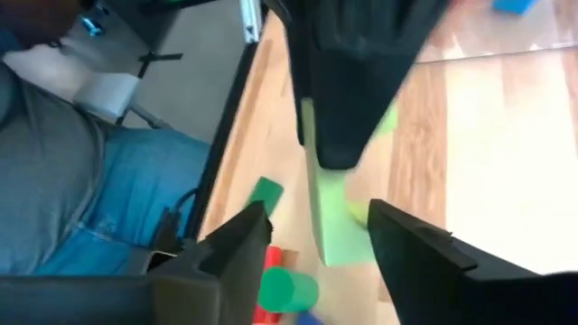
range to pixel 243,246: 7.2 cm
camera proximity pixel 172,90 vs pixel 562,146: pixel 562,146
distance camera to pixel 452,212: 23.2 cm
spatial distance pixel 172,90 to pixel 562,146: 185.1 cm
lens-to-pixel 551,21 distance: 26.5 cm
